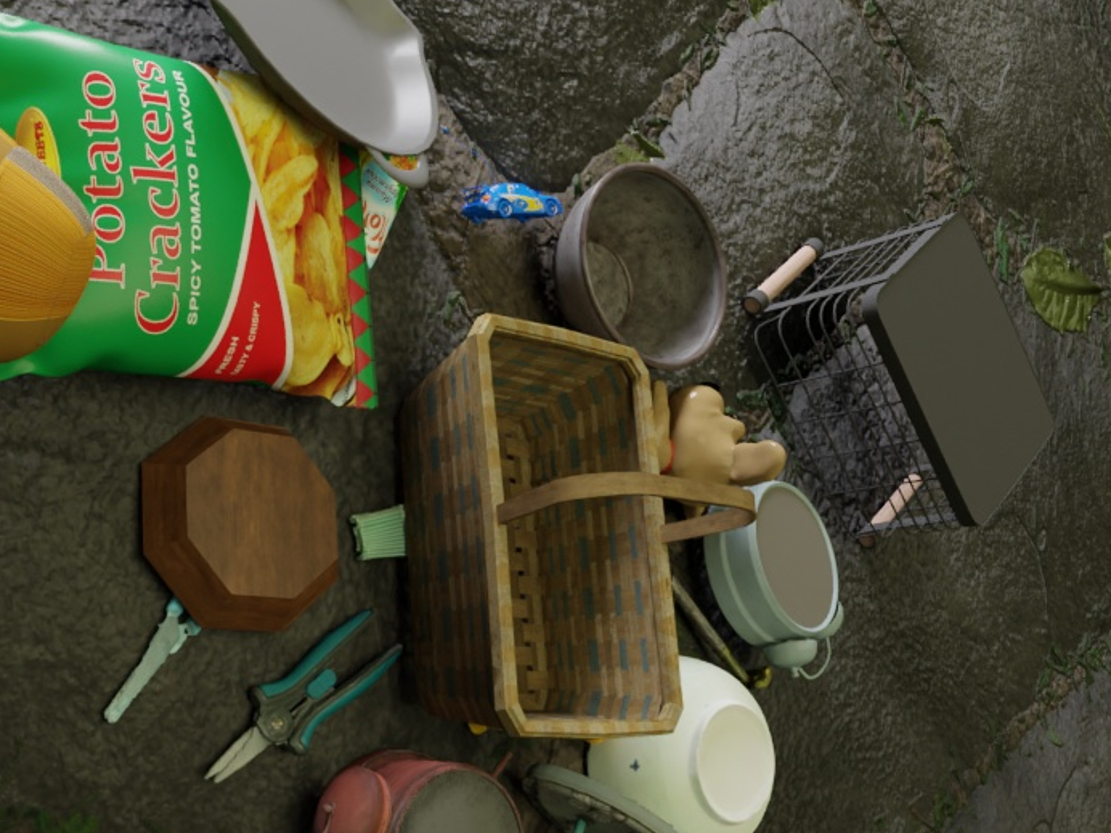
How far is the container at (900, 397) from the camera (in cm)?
118.4
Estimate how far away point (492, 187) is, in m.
0.97
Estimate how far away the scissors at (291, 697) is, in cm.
85.7
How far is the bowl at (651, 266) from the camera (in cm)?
103.7
